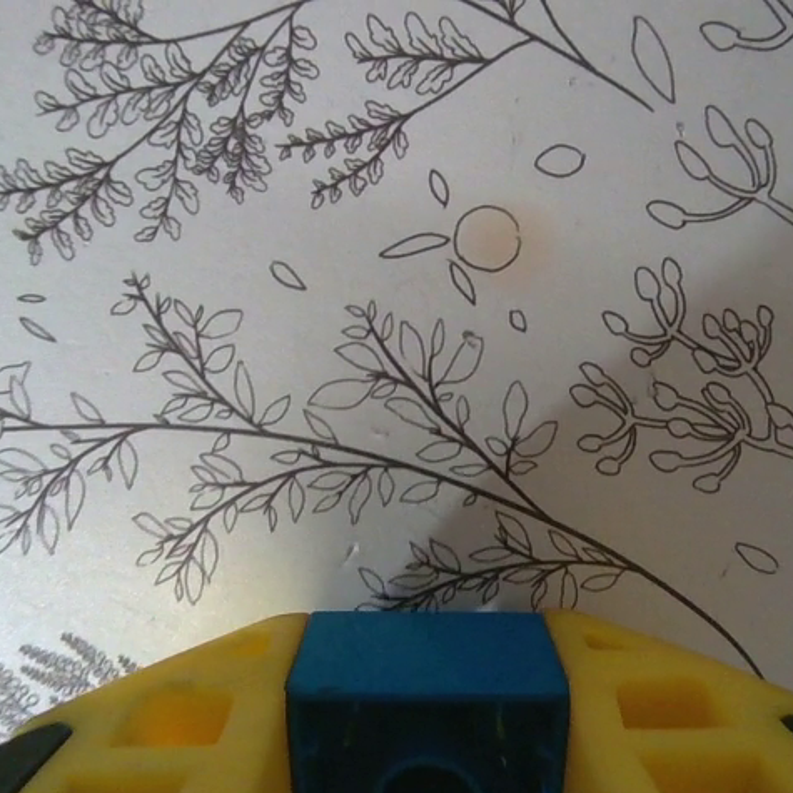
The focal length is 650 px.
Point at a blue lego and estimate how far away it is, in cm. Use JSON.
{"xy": [413, 705], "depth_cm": 7.1}
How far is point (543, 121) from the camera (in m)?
0.09
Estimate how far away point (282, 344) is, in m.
0.09
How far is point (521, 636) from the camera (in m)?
0.08
